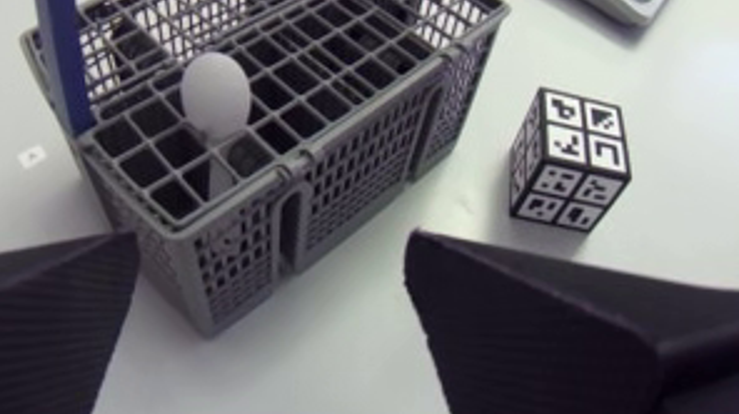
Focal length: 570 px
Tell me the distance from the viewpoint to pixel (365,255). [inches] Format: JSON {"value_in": 13.1}
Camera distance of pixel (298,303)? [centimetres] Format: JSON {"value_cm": 30.9}
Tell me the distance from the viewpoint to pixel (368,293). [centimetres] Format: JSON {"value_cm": 31.9}
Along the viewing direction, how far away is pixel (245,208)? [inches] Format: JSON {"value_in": 8.7}
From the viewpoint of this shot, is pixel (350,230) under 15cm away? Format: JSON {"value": false}
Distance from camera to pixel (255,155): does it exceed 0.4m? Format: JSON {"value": false}
